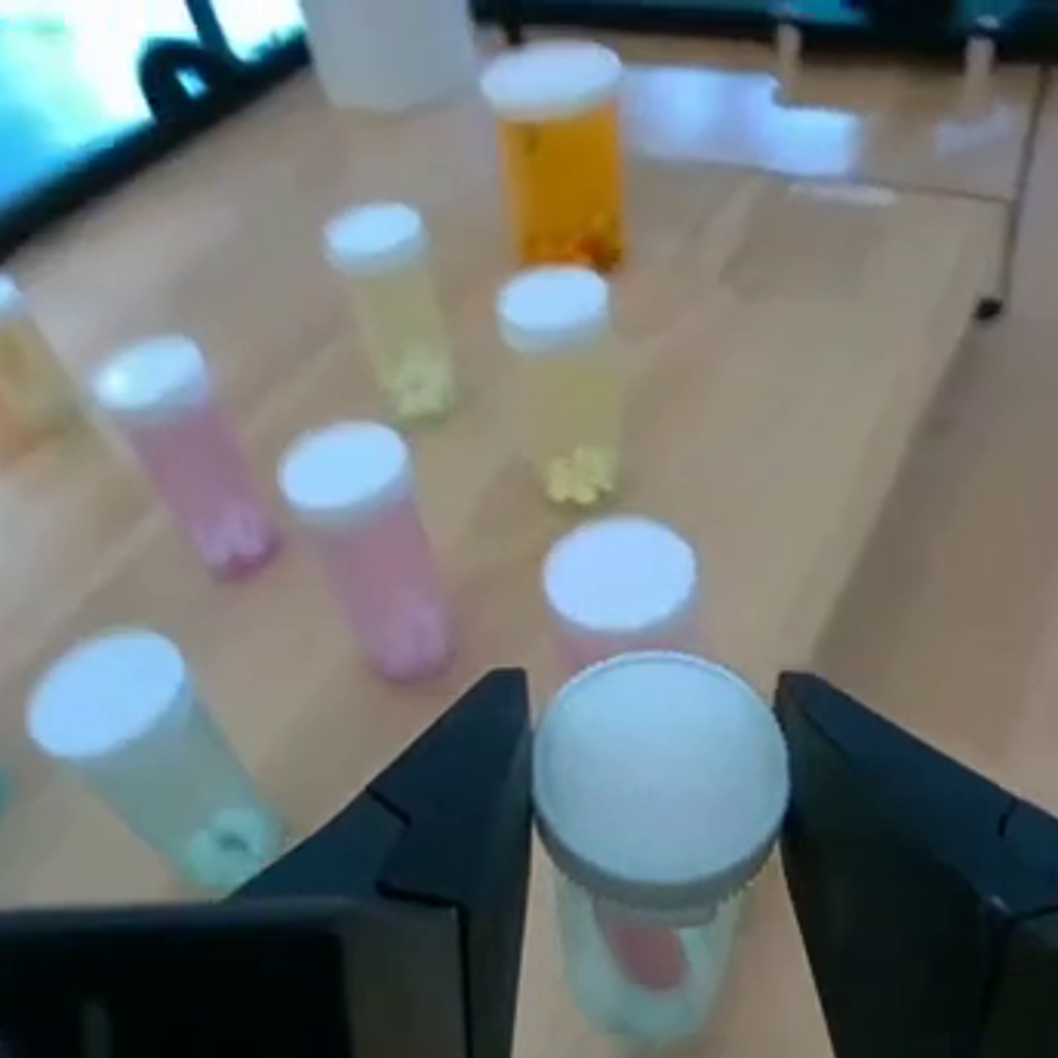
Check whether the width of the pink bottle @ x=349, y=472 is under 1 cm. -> no
